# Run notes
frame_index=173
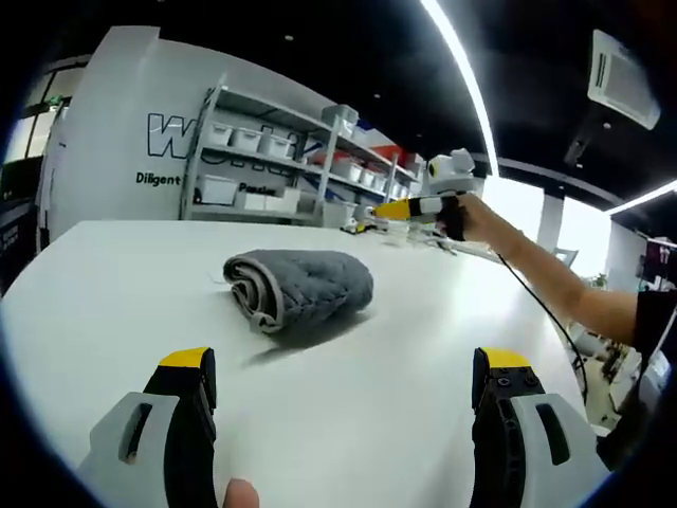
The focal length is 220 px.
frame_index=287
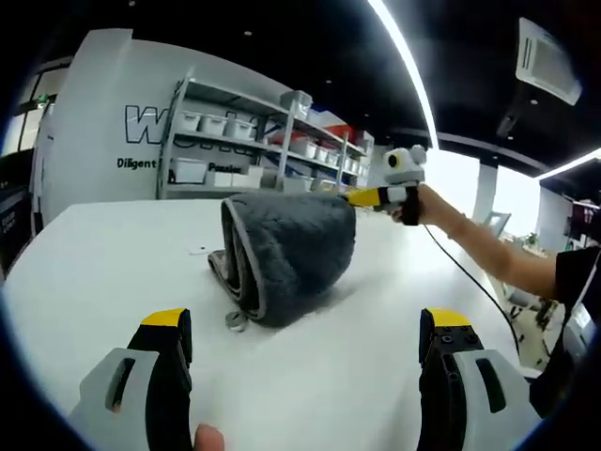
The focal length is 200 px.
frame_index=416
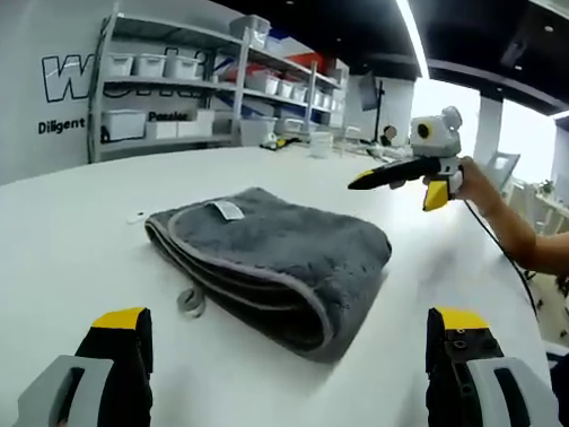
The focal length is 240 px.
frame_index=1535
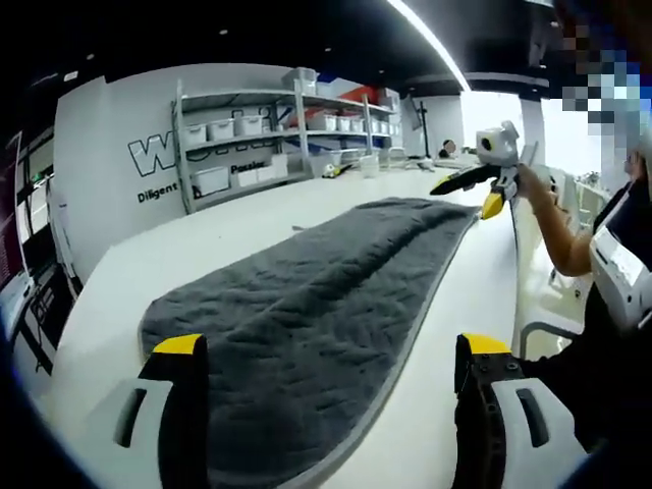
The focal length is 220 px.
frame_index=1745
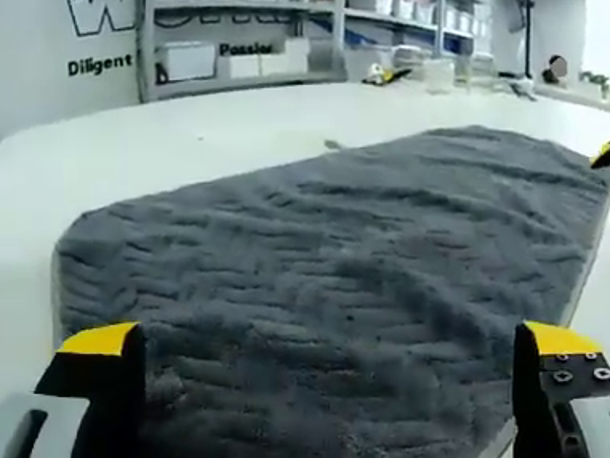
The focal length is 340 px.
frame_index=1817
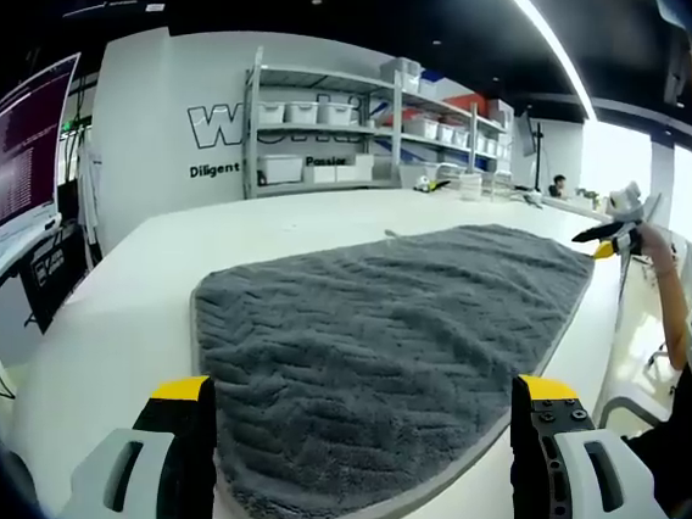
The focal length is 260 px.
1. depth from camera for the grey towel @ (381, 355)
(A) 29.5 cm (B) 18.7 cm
(B)
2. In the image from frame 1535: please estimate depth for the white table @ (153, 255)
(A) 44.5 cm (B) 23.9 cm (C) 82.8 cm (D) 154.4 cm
(A)
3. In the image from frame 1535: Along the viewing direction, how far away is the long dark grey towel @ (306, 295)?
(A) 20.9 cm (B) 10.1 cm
(A)
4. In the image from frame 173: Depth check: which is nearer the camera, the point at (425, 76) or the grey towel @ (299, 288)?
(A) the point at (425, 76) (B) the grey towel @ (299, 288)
(B)
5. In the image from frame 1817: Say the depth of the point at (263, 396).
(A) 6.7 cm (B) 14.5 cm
(B)
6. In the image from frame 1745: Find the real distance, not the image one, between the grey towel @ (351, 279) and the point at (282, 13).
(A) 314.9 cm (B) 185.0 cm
(A)
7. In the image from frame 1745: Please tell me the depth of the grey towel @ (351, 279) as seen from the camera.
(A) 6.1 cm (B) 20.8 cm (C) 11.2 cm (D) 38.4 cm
(B)
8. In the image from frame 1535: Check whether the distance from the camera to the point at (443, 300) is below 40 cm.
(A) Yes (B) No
(A)
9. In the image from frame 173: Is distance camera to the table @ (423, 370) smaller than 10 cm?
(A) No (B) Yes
(A)
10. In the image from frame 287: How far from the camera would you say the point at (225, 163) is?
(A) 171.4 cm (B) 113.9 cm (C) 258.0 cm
(C)
